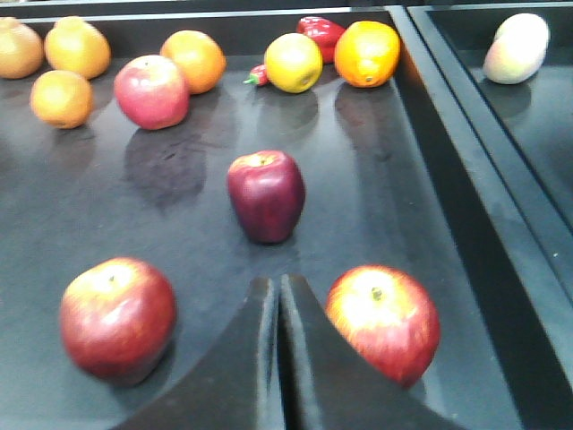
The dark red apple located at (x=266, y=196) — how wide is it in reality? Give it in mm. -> 69
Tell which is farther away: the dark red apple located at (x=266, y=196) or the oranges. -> oranges
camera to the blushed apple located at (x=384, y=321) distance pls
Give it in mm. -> 275
